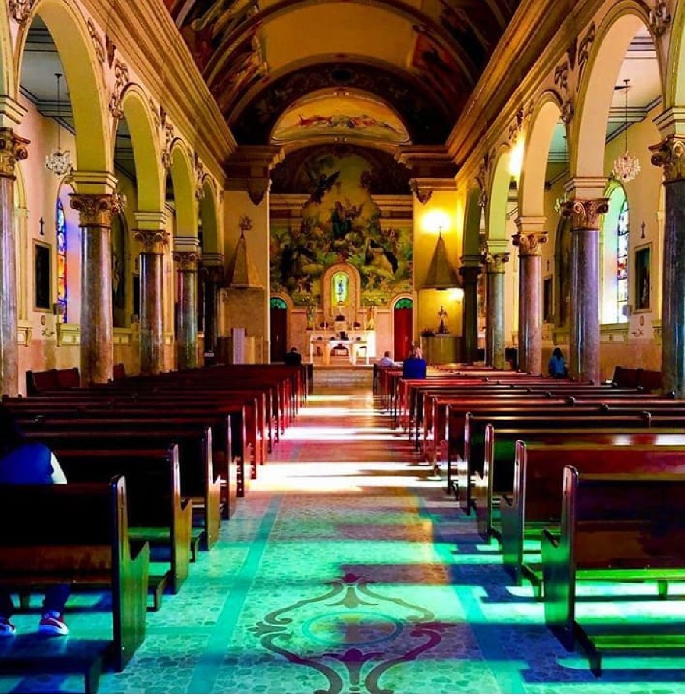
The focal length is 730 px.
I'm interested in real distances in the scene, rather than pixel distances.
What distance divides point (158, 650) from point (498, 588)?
7.19ft

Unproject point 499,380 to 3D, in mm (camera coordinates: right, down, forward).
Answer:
(2749, 559, 12727)

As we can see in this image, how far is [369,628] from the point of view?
4.05 meters

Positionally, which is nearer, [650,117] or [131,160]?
[650,117]

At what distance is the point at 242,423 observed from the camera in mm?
7395

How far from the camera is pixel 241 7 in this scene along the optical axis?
1831 centimetres

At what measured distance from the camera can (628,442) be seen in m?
5.64

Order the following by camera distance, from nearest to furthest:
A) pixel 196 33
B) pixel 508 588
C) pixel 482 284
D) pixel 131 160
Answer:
1. pixel 508 588
2. pixel 196 33
3. pixel 131 160
4. pixel 482 284

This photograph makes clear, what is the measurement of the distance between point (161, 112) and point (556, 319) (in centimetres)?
1497

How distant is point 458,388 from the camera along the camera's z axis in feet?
33.8

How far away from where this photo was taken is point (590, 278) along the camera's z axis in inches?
481

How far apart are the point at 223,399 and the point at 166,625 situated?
502 centimetres

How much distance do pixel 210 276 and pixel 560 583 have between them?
21.0 metres

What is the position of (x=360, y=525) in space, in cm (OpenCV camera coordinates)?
(16, 153, 632)

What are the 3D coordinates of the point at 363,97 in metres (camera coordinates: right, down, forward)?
(0.77, -9.03, 26.19)

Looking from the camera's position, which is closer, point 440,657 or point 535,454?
point 440,657

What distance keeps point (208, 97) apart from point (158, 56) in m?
4.43

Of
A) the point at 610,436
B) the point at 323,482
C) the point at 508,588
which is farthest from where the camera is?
the point at 323,482

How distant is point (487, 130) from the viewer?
19.1 metres

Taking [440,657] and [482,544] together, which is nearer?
[440,657]

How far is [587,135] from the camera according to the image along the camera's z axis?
12.0m

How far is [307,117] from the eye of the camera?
30172 millimetres

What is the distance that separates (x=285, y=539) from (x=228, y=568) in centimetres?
79
